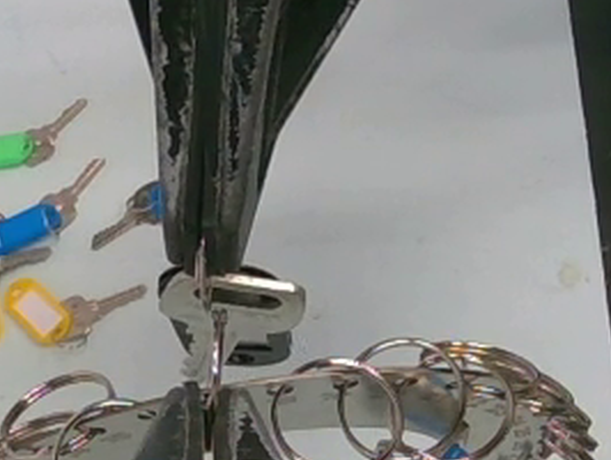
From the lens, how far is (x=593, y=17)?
0.525 metres

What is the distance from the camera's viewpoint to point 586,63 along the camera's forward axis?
0.510 metres

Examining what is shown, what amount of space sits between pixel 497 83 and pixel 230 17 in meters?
0.391

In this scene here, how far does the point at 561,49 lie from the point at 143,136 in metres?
0.235

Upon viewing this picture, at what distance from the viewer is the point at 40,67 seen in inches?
21.93

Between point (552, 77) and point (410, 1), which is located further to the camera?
point (410, 1)

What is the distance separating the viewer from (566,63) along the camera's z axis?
19.81 inches

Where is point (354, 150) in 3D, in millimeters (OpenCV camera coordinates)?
(25, -42, 492)

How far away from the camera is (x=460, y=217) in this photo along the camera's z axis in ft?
1.517

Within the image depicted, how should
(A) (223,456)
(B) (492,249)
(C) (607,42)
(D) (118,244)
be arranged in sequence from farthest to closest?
(C) (607,42) > (D) (118,244) > (B) (492,249) > (A) (223,456)

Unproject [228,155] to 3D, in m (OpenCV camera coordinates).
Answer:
(-0.012, -0.011, 0.134)

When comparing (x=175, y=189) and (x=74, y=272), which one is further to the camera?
(x=74, y=272)

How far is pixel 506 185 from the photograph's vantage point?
1.538ft

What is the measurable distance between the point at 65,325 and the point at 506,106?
0.259 meters

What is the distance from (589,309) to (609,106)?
124mm

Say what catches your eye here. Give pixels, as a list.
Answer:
- grey metal keyring [534, 431]

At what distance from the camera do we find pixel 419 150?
48.6 cm

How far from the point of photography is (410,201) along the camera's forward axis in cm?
47.1
